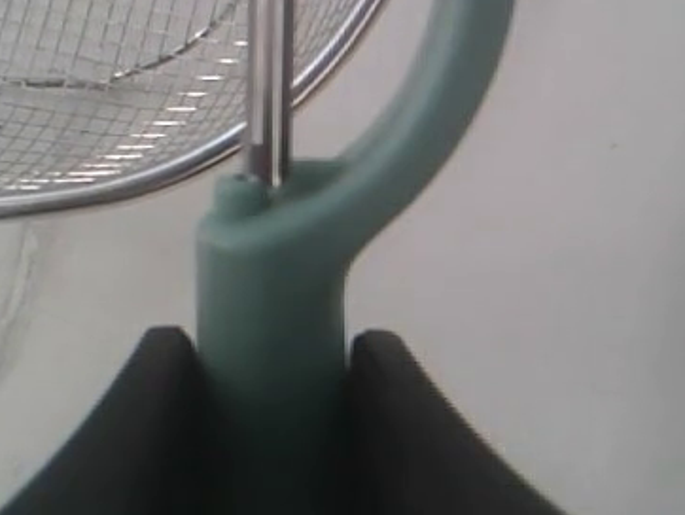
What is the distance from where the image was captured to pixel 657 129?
0.268 m

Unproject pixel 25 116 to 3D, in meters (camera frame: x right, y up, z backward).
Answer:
(-0.096, 0.043, -0.275)

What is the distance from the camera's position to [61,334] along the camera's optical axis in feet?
0.902

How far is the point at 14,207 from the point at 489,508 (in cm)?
15.9

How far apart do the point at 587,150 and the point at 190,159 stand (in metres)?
0.120

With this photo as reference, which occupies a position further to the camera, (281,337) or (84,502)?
(281,337)

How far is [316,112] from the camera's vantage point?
0.896 feet

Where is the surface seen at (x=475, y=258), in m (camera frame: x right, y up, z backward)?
(0.038, 0.000, -0.270)

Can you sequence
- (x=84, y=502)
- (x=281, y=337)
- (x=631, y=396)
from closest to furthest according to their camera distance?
(x=84, y=502) < (x=281, y=337) < (x=631, y=396)

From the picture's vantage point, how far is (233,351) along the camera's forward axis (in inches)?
4.13

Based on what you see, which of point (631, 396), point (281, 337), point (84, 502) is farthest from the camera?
point (631, 396)

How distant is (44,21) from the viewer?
274 mm

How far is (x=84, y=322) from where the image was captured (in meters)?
0.275

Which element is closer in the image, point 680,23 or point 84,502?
point 84,502

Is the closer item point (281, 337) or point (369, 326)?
point (281, 337)

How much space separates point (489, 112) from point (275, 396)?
182 millimetres

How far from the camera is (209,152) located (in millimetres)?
209

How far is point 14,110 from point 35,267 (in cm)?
4.8

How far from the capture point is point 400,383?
0.339 ft

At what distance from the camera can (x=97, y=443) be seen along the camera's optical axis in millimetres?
90

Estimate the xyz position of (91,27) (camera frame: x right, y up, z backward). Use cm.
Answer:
(-7.6, 6.9, -27.3)

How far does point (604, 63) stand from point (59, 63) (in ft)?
0.524

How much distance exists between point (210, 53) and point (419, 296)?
9.3 centimetres
